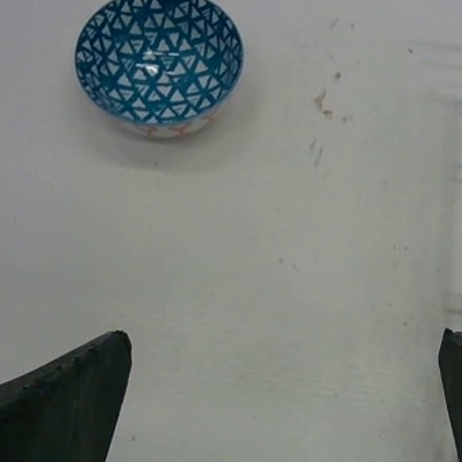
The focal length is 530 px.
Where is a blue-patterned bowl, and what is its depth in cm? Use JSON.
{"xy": [159, 50], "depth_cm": 41.4}
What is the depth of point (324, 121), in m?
0.43
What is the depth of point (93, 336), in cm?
36.6
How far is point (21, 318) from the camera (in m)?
0.37
